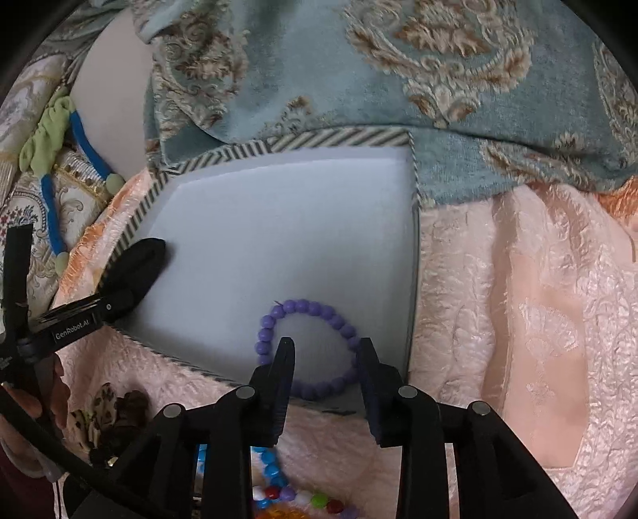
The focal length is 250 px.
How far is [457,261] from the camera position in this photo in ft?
0.509

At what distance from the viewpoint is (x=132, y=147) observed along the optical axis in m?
0.414

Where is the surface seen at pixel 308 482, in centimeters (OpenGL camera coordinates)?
(-0.8, -11.6, -10.8)

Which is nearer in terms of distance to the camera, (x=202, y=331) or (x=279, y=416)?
(x=279, y=416)

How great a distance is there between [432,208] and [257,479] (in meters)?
0.240

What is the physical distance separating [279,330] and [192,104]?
33.6 cm

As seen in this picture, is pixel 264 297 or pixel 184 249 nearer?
pixel 264 297

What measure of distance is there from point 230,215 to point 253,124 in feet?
0.495

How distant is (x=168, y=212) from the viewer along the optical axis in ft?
0.909

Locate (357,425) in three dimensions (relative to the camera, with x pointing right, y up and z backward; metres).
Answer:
(0.020, -0.081, -0.123)

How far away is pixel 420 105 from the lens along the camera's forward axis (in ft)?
0.620

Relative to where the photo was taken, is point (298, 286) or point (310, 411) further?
point (298, 286)

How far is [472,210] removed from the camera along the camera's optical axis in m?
0.175

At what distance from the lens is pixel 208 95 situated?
0.249 metres

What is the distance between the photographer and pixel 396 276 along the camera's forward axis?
158 mm

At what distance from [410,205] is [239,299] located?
155 millimetres

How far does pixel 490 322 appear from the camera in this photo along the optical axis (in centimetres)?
12.6
